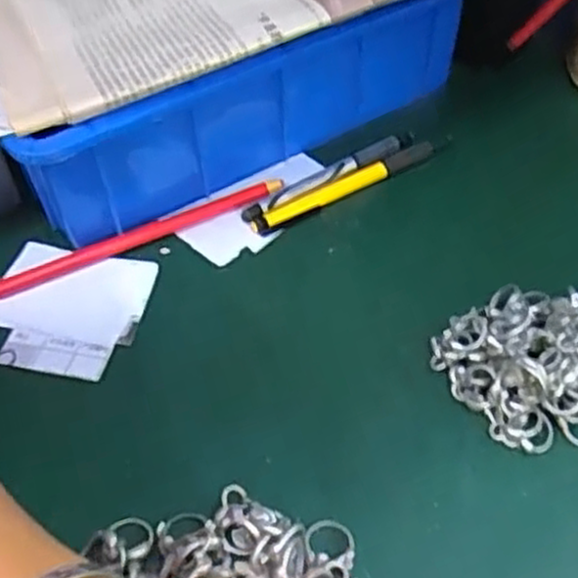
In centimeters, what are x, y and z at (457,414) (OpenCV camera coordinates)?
(7.9, 5.9, 35.0)

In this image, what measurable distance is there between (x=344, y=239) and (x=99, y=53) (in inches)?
6.45

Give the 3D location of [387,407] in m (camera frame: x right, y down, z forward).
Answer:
(0.047, 0.056, 0.359)

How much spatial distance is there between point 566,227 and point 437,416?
150 millimetres

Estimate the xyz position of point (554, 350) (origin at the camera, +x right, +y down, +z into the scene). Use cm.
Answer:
(12.0, 2.8, 33.6)

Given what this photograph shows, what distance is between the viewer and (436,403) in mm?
355

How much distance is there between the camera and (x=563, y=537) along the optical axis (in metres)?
0.31

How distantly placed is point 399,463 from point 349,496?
2.8 cm

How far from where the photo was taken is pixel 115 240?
41.7 cm

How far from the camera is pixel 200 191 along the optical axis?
0.44 metres

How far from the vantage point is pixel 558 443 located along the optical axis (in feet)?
1.11

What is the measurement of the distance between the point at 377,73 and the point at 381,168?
0.187 ft

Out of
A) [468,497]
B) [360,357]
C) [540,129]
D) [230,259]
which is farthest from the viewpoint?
[540,129]

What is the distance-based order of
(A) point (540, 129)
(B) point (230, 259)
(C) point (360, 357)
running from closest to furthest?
(C) point (360, 357) < (B) point (230, 259) < (A) point (540, 129)

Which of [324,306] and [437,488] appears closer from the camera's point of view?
[437,488]

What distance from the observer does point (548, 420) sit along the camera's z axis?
33.9cm

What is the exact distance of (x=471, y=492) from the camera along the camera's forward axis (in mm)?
332

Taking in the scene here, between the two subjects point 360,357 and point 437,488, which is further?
point 360,357

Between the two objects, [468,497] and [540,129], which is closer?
[468,497]

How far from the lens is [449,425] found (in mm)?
349

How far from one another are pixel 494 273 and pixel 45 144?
242mm

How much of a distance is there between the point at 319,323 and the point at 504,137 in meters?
0.18

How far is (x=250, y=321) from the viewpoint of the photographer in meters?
0.39
